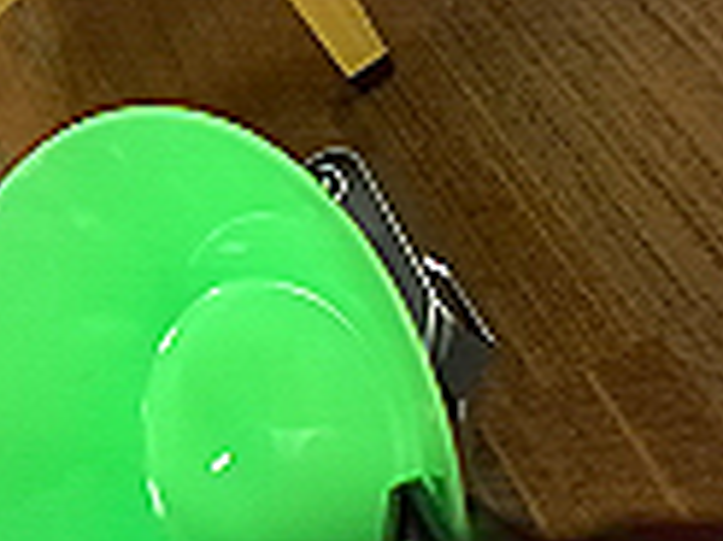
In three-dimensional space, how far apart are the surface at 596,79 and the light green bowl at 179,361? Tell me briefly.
Straight line: 818 mm.

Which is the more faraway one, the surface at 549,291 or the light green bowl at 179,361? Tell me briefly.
The surface at 549,291, I'd say.

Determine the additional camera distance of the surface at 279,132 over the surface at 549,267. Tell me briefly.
Roughly 192 mm farther from the camera.

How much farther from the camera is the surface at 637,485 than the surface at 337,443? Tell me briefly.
The surface at 637,485 is farther by 599 mm.

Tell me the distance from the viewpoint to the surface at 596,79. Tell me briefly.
Its depth is about 818 mm.

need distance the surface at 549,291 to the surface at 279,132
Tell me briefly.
They're about 571 mm apart.

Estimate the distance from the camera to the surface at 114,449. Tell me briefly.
That's 194 mm.

